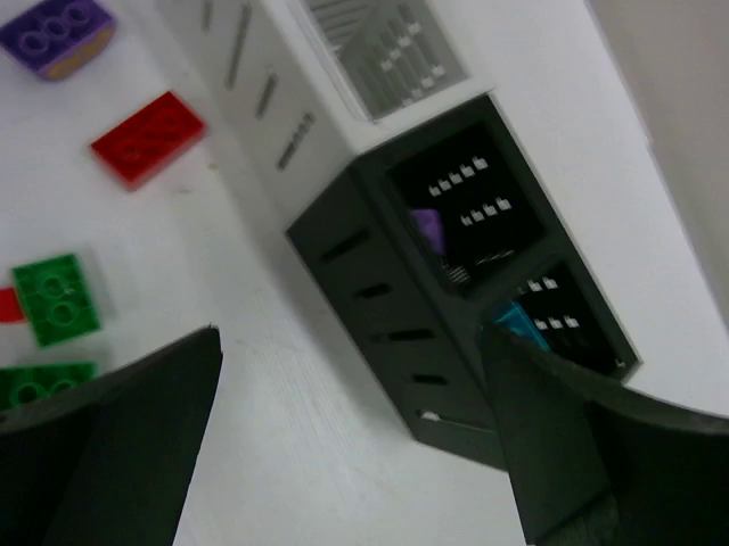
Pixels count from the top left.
[request] If you rotated this photo by 180 degrees, would the green lego at column 57, row 304 be the higher of the two, compared with the small red lego at column 138, row 148?
[reply] yes
[request] If a horizontal line swept up the image from its bottom edge, which would it touch first, the green lego at column 57, row 304 or the small red lego at column 138, row 148?
[reply] the green lego
